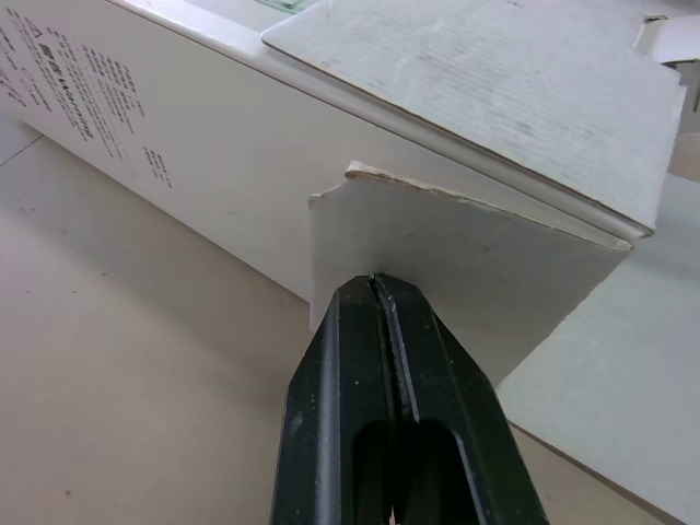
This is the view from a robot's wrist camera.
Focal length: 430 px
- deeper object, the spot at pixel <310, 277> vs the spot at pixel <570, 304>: spot at pixel <310, 277>
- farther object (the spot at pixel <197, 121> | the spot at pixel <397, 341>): spot at pixel <197, 121>
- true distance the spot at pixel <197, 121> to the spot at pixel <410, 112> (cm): 6.1
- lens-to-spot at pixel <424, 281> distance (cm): 9.5
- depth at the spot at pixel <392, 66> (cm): 8.9
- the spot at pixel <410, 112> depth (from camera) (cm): 8.1
